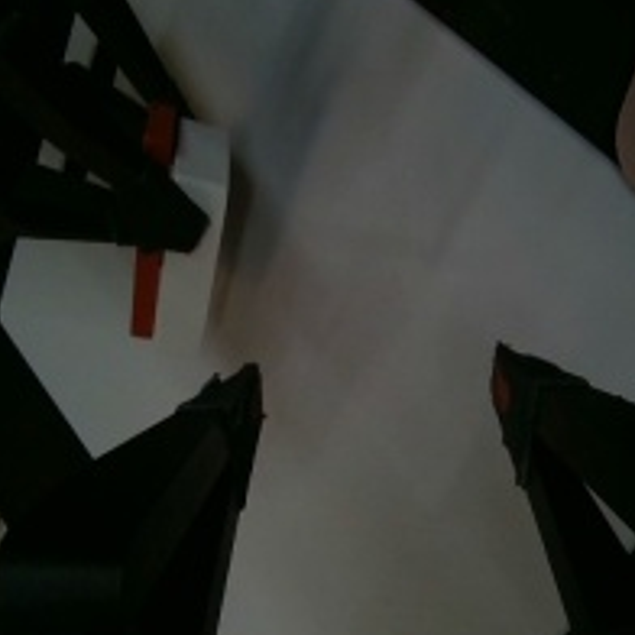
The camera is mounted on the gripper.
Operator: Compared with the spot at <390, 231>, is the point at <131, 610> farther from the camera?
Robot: No.
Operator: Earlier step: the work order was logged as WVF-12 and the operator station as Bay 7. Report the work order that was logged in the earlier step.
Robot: The work order was logged as WVF-12.
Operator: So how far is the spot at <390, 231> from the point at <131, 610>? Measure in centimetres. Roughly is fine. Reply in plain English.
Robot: It's about 17 cm.
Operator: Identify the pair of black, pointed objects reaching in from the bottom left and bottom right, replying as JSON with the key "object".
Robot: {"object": "gripper fingers"}
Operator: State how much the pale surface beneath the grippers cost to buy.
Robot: I can't tell its price from the photo.
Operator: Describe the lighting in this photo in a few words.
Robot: Very dim and underexposed.
